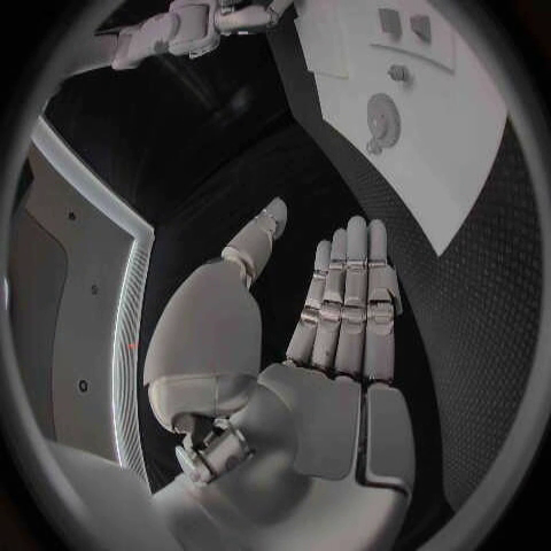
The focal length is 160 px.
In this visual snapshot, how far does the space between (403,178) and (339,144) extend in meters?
0.21

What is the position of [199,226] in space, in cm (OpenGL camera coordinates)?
(-49.0, 24.8, -90.1)

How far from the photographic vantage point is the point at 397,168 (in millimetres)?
154

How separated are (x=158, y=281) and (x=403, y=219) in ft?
4.03

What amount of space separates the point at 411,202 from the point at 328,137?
286 mm

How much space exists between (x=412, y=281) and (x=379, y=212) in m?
0.12

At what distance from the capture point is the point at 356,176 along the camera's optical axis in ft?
0.95

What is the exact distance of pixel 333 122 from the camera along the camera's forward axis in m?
0.28

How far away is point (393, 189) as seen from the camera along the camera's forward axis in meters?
0.19

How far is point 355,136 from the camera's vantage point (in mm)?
222

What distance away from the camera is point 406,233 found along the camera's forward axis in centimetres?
19.2

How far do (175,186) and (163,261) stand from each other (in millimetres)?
447

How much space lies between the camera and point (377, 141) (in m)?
0.16

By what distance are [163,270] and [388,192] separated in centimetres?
119.1

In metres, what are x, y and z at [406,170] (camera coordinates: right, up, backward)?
(0.159, 0.104, -0.139)

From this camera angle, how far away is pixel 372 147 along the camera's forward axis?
170mm

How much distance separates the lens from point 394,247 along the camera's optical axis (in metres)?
0.25

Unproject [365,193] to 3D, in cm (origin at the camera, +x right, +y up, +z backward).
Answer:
(18.0, 13.6, -28.0)
